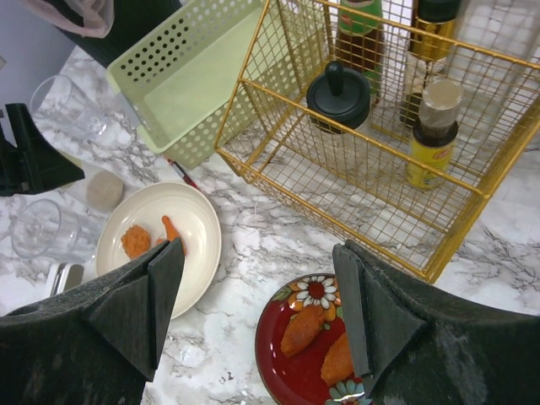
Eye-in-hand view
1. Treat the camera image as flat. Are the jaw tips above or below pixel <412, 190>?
Below.
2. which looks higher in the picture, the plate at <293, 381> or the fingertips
The fingertips.
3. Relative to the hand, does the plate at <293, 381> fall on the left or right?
Right.
